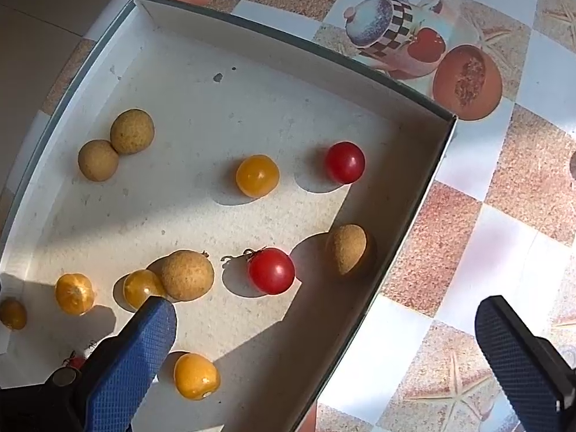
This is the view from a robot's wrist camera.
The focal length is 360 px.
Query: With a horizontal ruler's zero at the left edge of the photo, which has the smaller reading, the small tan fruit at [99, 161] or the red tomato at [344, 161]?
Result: the small tan fruit
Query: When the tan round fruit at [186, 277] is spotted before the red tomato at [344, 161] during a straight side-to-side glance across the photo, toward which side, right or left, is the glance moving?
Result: right
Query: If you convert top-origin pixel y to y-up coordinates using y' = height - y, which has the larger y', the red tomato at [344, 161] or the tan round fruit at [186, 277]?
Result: the red tomato
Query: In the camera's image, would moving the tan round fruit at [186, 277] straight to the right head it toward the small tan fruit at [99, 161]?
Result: no
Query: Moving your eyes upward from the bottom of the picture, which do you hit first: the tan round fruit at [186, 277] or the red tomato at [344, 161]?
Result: the tan round fruit
